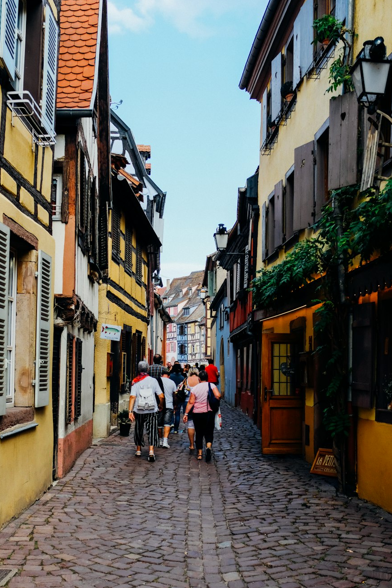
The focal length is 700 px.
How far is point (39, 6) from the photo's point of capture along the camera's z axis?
8.28 meters

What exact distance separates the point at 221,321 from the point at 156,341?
361 centimetres

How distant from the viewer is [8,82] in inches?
268

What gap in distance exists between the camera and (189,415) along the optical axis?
1252cm

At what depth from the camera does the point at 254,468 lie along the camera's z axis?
36.0 ft

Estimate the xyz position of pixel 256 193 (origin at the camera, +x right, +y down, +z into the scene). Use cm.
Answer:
(155, -259, 1835)

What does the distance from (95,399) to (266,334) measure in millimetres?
4541

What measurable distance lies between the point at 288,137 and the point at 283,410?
531 centimetres

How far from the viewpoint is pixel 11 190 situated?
7120 mm

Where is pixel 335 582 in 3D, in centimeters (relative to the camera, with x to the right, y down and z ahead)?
(102, 210, 509)

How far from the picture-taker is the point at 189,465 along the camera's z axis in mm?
11317

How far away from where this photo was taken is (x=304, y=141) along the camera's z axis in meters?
12.5

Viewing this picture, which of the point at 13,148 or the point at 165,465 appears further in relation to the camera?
the point at 165,465

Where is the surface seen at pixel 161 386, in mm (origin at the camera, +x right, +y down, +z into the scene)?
(-705, 1881, 14300)

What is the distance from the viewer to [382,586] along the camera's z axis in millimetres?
4961

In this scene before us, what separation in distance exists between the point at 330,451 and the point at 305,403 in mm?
2384

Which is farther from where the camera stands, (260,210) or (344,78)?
(260,210)

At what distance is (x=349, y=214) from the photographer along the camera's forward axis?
887 cm

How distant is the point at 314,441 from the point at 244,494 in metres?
2.62

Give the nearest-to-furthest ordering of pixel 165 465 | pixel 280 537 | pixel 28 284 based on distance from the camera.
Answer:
1. pixel 280 537
2. pixel 28 284
3. pixel 165 465

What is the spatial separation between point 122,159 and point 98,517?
1271 cm

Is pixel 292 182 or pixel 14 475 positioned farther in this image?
pixel 292 182

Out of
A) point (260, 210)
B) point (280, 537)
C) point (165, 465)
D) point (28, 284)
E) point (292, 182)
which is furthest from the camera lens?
point (260, 210)
